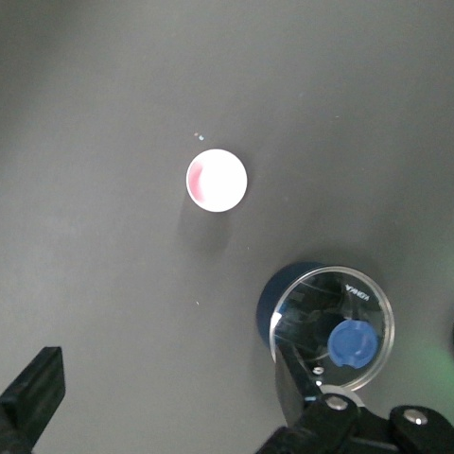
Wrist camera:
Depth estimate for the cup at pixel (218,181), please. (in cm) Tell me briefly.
Relative to the camera, the cup at pixel (218,181) sits at a depth of 45 cm.
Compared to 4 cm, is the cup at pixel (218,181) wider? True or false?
True
